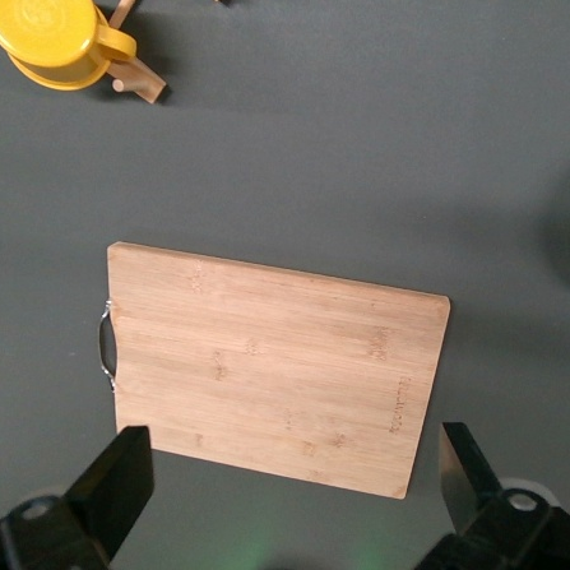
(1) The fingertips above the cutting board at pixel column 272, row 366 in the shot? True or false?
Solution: False.
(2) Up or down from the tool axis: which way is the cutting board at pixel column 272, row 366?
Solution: Down.
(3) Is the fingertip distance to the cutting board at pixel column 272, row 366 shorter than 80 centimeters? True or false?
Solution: True.
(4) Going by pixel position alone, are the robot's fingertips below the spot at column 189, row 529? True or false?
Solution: False.
